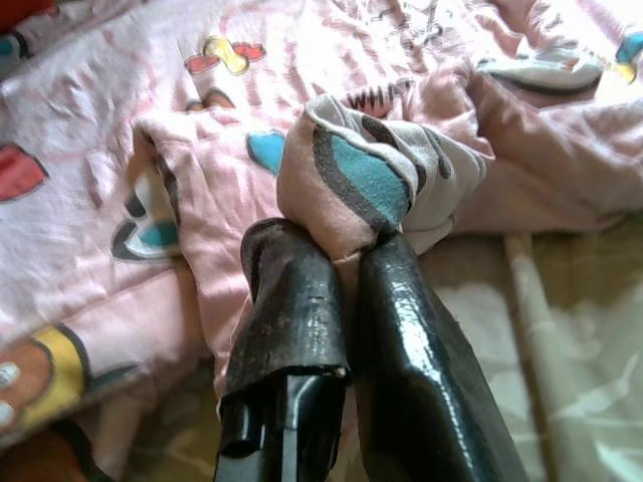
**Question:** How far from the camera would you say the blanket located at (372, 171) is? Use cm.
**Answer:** About 7.5 cm.

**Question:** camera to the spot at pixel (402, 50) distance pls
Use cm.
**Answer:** About 52.5 cm.

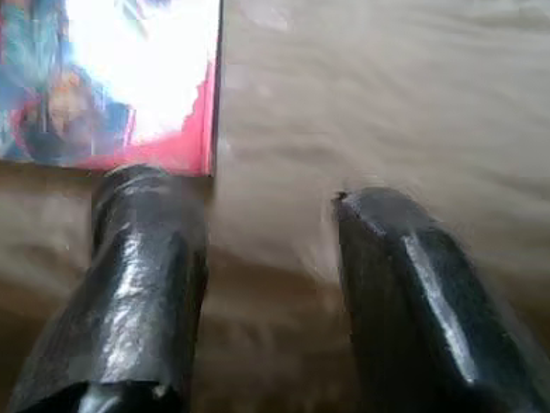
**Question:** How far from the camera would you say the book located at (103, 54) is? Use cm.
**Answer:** About 37.4 cm.

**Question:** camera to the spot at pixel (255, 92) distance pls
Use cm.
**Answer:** About 39.0 cm.

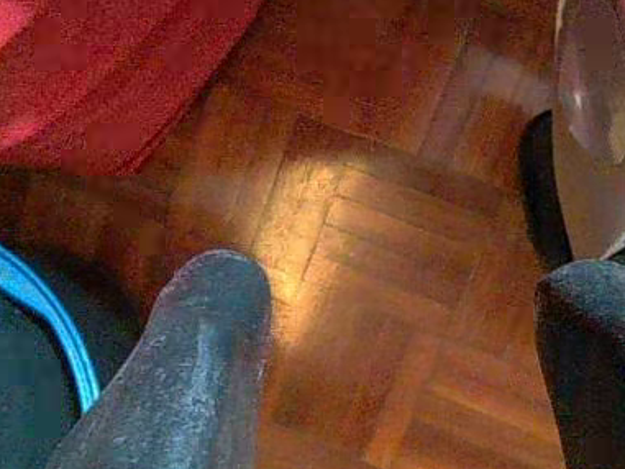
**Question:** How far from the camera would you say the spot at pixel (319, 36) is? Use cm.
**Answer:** About 53.0 cm.

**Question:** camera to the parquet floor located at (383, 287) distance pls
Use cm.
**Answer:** About 54.7 cm.

